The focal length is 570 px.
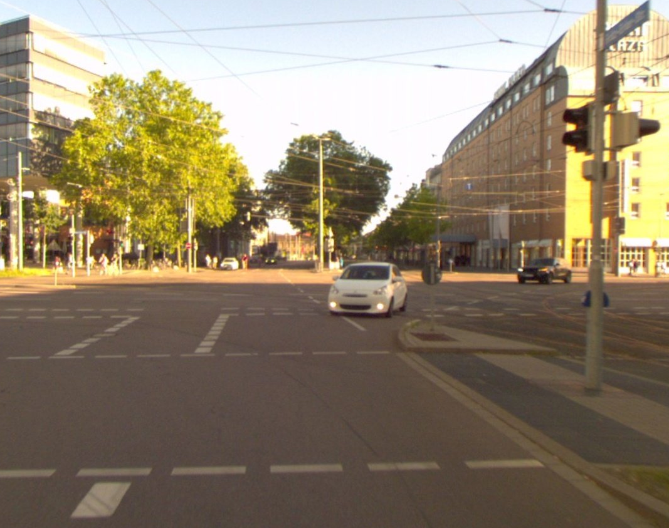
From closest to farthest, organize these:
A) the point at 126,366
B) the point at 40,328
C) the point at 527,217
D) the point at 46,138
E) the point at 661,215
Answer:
the point at 126,366 → the point at 40,328 → the point at 46,138 → the point at 661,215 → the point at 527,217

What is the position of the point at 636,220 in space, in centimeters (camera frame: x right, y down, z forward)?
(3174, -464, 6644)

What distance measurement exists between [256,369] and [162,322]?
254 inches

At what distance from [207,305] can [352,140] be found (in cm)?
6414

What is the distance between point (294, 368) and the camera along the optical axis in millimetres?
8352

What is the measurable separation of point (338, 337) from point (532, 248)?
69438 millimetres

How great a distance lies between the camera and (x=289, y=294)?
77.4ft

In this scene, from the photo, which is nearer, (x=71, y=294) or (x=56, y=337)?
(x=56, y=337)

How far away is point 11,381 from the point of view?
7.56 metres

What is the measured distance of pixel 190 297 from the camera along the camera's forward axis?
21624mm

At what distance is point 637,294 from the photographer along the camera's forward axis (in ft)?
83.7

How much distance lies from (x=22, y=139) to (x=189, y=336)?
56228 millimetres

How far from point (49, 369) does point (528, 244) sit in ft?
248

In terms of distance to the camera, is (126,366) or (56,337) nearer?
(126,366)

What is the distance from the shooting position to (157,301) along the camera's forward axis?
19506mm

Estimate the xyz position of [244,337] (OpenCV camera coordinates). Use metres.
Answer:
(-1.93, 1.52, 11.49)

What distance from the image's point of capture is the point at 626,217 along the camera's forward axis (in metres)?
61.8

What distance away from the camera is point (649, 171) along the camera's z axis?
218ft

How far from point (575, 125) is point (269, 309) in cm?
1182

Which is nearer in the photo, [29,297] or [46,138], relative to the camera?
[29,297]

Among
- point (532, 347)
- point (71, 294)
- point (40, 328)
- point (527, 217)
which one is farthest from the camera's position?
point (527, 217)

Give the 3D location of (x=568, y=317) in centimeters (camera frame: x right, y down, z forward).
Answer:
(622, 147, 1661)

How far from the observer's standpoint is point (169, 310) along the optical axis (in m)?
16.6
